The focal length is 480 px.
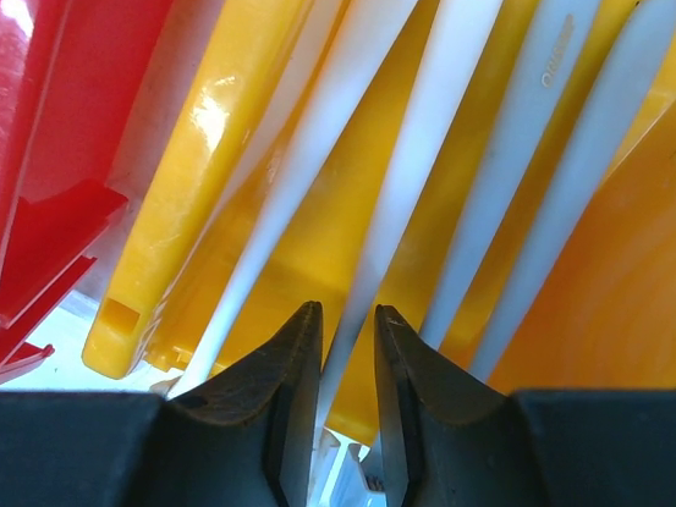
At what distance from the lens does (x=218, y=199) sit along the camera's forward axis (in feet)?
0.284

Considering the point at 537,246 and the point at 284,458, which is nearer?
the point at 284,458

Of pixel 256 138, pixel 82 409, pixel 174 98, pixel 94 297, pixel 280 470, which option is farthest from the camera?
pixel 94 297

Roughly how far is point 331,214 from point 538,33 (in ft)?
0.260

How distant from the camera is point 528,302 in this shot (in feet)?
0.447

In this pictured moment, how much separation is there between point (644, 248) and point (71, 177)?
0.148 metres

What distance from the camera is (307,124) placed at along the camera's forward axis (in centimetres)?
11.3

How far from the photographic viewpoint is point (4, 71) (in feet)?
0.239

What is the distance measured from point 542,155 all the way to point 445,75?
58 millimetres

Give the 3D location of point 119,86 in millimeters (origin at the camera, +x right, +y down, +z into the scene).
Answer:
(-58, -44, 129)

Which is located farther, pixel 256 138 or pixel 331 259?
pixel 331 259

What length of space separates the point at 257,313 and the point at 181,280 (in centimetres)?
6.0

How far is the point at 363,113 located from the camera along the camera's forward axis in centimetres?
14.4

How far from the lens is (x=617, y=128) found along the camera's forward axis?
0.126 metres

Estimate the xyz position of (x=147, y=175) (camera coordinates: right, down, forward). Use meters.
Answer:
(-0.064, -0.026, 0.163)

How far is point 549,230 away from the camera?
0.132m

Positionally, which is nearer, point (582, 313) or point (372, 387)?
point (582, 313)

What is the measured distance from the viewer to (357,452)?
0.507 ft

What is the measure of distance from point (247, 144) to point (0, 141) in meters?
0.039

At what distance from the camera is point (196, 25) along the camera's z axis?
0.138 m

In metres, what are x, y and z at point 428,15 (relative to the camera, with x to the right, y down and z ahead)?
(0.025, -0.065, 0.130)

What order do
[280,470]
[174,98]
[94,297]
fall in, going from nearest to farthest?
1. [280,470]
2. [174,98]
3. [94,297]

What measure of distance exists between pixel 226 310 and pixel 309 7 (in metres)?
0.076
